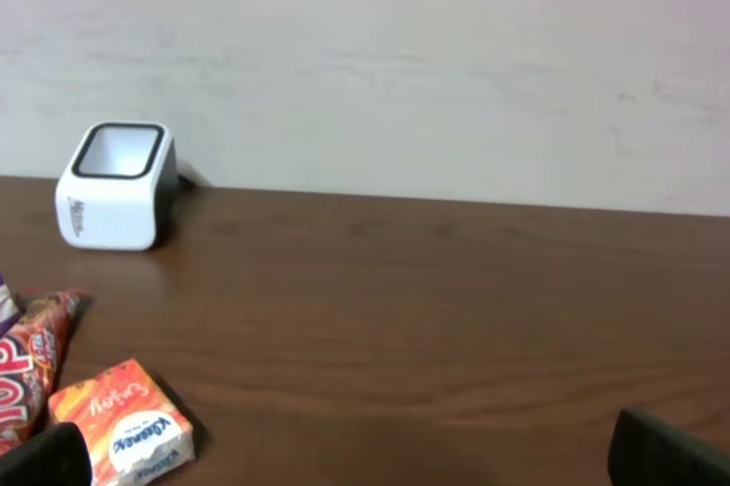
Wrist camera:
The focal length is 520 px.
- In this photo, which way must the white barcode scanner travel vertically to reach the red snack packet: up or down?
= down
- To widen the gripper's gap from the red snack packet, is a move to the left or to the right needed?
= right
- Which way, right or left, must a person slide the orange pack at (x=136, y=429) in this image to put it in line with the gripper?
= right
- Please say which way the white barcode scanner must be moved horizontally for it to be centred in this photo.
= right
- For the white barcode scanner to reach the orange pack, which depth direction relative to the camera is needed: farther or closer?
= closer
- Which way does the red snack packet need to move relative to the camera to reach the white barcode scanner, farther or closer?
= farther
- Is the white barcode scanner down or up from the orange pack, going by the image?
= up
